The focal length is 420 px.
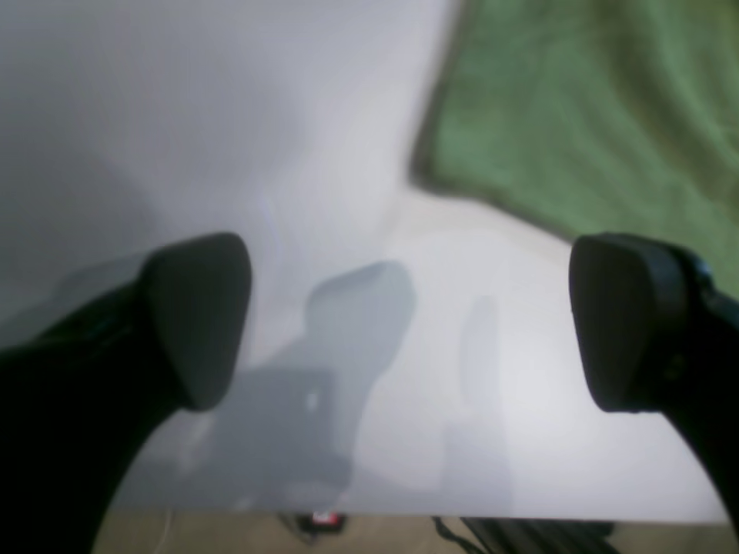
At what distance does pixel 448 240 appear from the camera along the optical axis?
17.0 cm

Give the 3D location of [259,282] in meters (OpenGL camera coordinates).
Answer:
(-0.037, -0.002, -0.150)

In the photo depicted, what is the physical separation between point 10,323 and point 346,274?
0.099 metres

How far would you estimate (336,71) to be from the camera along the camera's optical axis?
150 mm

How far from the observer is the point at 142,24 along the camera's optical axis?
133 mm

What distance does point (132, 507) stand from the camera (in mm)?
146

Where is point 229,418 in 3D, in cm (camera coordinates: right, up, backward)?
(-4.8, -4.9, -15.1)

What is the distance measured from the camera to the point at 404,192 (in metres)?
0.162

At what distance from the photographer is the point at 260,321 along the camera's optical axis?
151mm

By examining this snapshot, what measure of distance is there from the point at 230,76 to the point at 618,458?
252 mm

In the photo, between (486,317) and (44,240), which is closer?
(44,240)

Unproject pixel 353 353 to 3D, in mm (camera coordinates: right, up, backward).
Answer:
(-6, -29, -163)

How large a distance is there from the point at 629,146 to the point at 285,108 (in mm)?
165

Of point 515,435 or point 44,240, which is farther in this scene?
point 515,435

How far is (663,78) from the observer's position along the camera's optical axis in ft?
0.633

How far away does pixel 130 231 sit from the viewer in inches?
5.40

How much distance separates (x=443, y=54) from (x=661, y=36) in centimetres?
12.3

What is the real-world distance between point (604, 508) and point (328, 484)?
158 mm

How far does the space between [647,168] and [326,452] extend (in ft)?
0.668

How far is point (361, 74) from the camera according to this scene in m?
0.152
